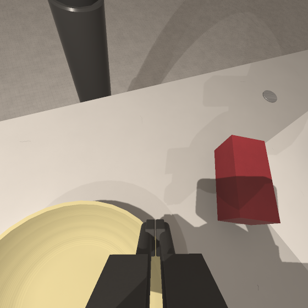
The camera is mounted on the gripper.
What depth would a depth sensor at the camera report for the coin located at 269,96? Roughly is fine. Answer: approx. 11 inches
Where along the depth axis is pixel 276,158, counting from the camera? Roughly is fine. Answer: approx. 9 inches
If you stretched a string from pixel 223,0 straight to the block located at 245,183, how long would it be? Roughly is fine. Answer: approx. 98 inches
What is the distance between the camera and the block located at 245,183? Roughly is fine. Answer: approx. 7 inches
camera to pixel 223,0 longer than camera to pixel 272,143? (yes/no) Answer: yes
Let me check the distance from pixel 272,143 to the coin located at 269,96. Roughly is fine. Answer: approx. 4 inches
